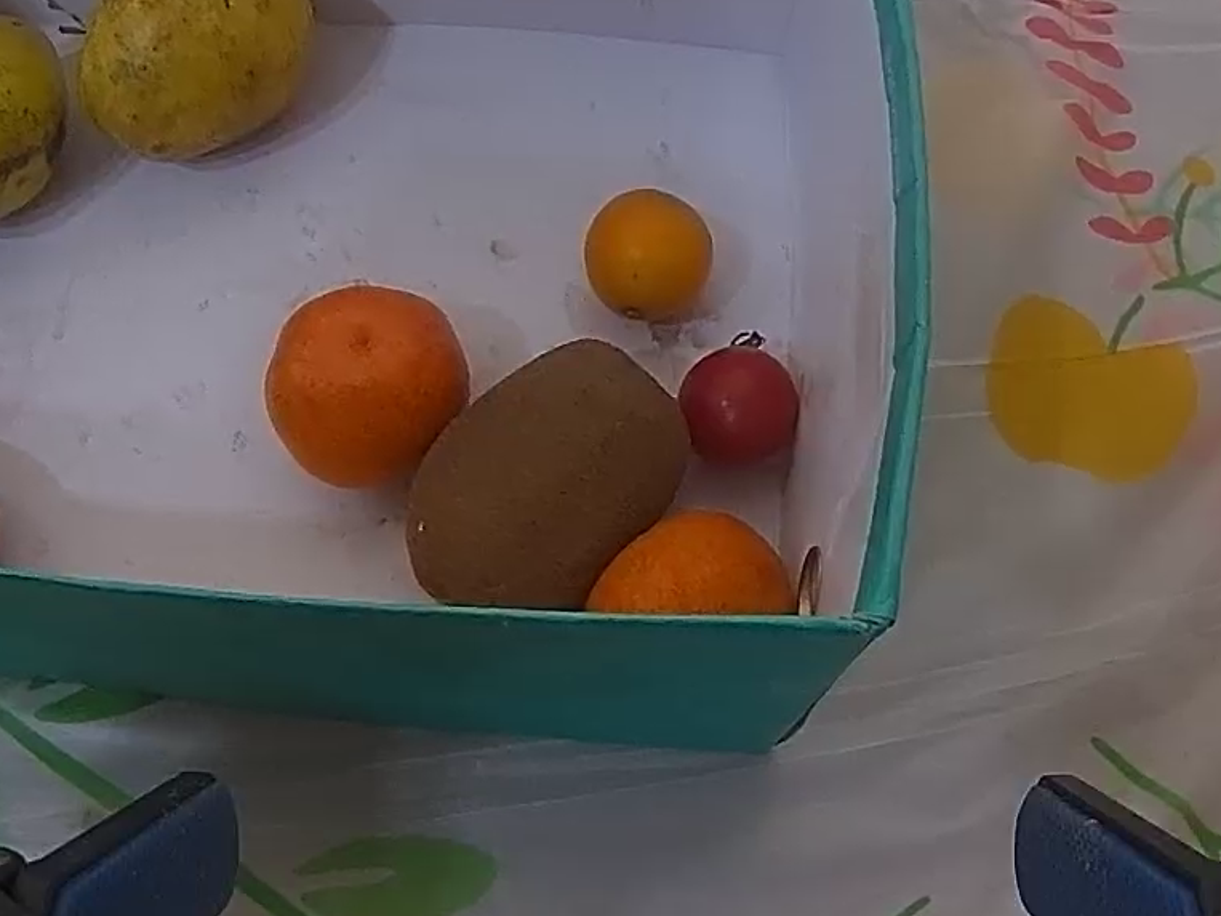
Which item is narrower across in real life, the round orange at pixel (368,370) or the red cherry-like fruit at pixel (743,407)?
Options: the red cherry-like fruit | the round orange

the red cherry-like fruit

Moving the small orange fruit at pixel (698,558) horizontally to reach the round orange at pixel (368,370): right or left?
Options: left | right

left

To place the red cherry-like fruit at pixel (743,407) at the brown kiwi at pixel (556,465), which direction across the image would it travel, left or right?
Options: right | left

left

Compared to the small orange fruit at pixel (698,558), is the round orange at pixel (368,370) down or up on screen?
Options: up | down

up

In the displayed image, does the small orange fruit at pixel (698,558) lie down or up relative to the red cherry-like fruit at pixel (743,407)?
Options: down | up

down

